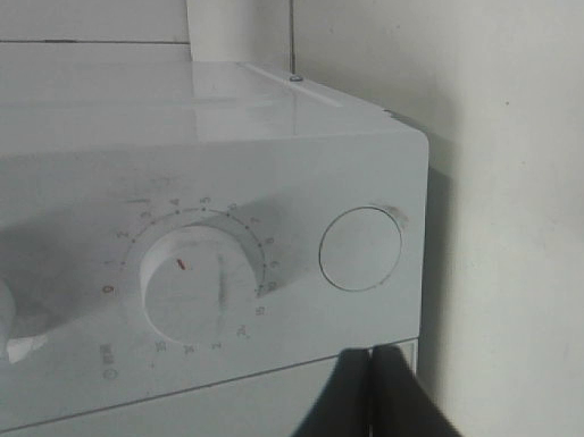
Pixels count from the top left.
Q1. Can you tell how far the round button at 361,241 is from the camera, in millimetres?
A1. About 218 millimetres

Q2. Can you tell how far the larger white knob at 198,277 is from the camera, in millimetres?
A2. About 183 millimetres

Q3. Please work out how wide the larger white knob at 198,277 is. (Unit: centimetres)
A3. About 3.5 centimetres

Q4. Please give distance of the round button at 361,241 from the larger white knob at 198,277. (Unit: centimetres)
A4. About 6.4 centimetres

